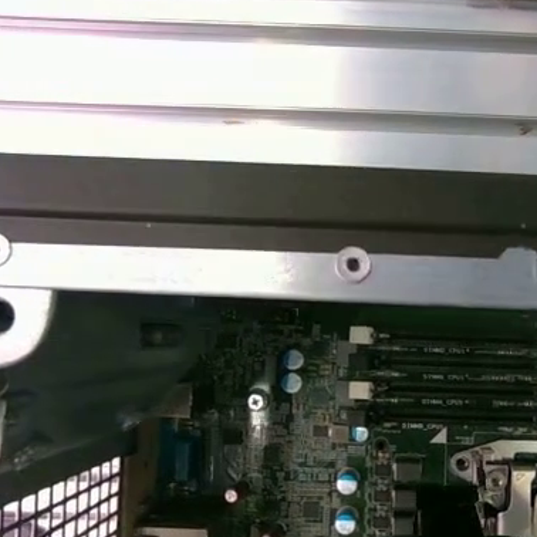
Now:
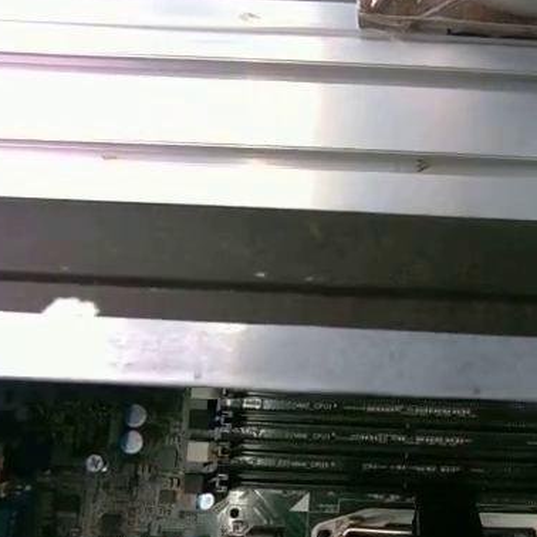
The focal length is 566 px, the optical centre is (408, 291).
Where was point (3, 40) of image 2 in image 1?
[131, 10]
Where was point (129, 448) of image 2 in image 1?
[290, 388]
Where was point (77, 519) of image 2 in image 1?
[241, 450]
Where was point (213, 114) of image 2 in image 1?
[333, 80]
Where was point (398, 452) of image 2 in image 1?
[525, 390]
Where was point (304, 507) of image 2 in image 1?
[442, 439]
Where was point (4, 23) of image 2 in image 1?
out of view
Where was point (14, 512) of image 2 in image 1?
[188, 444]
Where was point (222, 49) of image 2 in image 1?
[338, 16]
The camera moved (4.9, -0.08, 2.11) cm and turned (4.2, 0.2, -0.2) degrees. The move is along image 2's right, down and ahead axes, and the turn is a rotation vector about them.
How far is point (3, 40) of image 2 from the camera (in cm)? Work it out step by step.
In image 1: (131, 10)
Lens distortion: too large to triangulate
Depth ≈ 24.2 cm
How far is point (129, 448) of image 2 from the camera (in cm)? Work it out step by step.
In image 1: (290, 388)
Lens distortion: small
With the camera's turn undone = (290, 388) rotated by (-4.2, -0.2, 0.2) degrees = (286, 431)
Shift in x = 286 - 129 = 157 px
Pixels from centre = 286 - 408 = -122 px
Depth = (focal length · move right - pixels from centre · move ahead) / shift = (566 · 4.9 - (-122) · 2.11) / 157 = (2773.4 - (-257.42)) / 157 = 3030.82 / 157 = 19.3 cm
